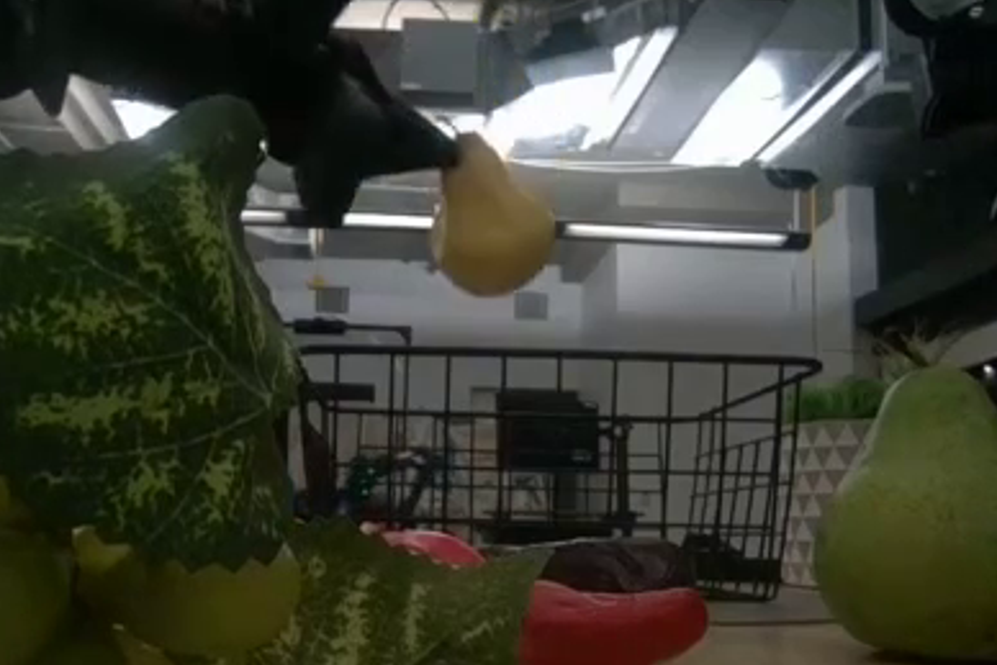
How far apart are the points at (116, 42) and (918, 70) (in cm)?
37.5
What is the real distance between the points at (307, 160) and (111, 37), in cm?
9.8
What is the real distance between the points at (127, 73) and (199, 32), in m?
0.037
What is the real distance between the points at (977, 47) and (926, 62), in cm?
2.4
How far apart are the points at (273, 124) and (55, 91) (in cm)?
10.1
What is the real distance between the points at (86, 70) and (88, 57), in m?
0.009
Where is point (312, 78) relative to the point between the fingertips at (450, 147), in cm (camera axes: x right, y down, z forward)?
-7.2, -0.9, -7.0
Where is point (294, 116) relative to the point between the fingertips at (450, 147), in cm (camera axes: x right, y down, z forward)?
-8.1, 0.7, -6.3
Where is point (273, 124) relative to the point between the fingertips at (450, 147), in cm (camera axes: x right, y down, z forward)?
-9.2, 1.0, -6.1
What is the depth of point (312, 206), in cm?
37.6
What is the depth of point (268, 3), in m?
0.378
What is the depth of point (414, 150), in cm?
45.4
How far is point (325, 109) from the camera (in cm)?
37.1
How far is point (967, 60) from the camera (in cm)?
37.4
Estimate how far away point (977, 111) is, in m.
0.401
